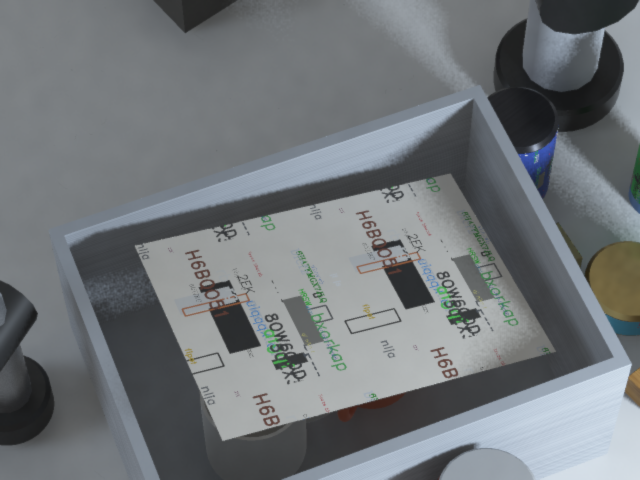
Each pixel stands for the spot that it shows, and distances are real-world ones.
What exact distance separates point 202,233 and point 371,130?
175 millimetres

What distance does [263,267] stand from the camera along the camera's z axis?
1.690m

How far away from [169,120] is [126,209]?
0.271 metres

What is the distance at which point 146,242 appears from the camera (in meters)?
1.752

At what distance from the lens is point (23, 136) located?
6.403 ft

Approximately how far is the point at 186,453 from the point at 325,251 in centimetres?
22.5

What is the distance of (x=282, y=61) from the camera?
6.551ft

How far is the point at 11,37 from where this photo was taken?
201.4 centimetres

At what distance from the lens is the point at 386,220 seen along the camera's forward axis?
1742 millimetres

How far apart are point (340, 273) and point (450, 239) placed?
108 millimetres

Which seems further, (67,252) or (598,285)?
(598,285)

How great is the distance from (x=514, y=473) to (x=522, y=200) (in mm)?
251

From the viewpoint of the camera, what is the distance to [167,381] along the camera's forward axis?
1808 millimetres

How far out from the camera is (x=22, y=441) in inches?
69.82

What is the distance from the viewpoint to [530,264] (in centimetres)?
176.7

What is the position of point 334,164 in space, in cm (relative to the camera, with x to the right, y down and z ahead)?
(1.3, -6.7, 176.6)

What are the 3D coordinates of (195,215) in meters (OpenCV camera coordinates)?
(-0.108, -0.021, 1.747)

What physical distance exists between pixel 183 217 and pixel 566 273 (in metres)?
0.335

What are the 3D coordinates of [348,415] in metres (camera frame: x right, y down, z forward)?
(0.025, 0.152, 1.739)
